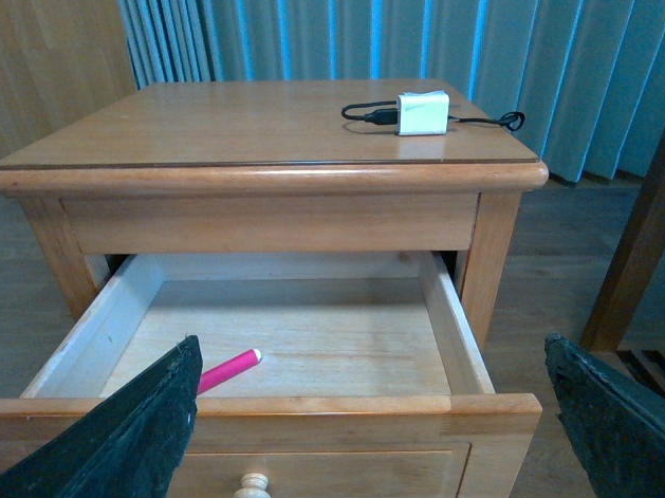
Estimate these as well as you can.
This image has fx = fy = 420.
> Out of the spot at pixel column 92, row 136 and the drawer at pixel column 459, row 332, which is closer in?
the drawer at pixel column 459, row 332
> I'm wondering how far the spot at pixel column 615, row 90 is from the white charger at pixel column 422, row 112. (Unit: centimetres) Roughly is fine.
139 centimetres
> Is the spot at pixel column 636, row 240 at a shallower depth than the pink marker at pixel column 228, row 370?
no
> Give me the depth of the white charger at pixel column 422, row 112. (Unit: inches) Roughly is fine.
16 inches
